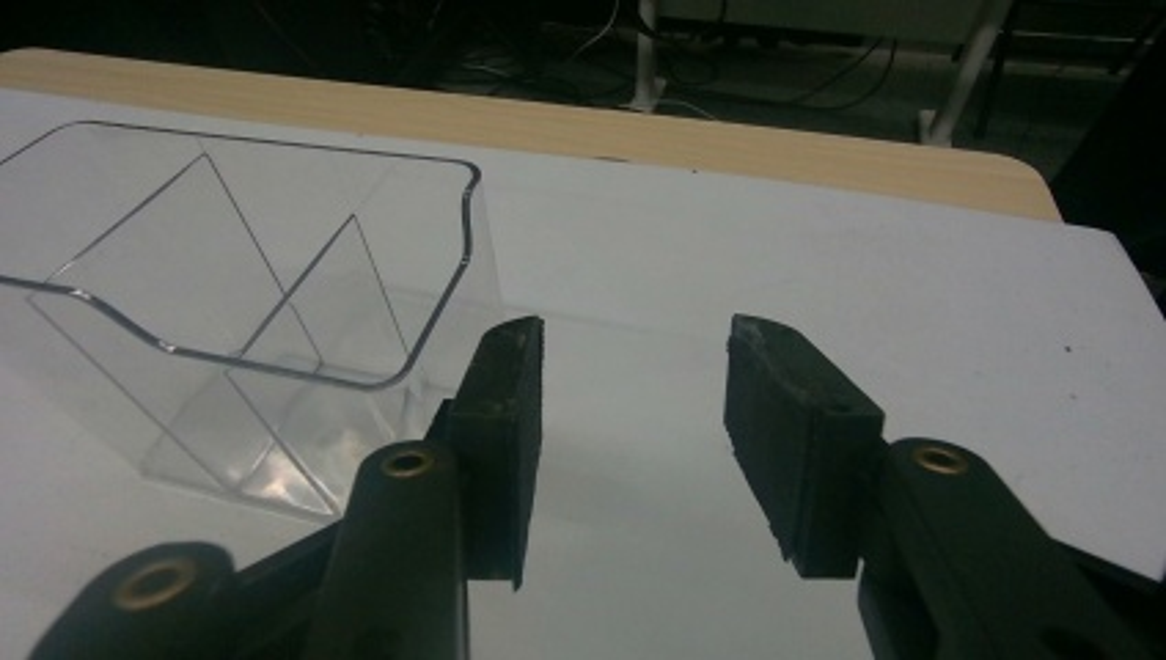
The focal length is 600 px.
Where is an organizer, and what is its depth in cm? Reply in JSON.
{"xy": [259, 273], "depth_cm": 21.2}
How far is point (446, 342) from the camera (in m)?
0.15
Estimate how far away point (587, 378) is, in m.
0.23
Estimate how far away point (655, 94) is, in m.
1.58
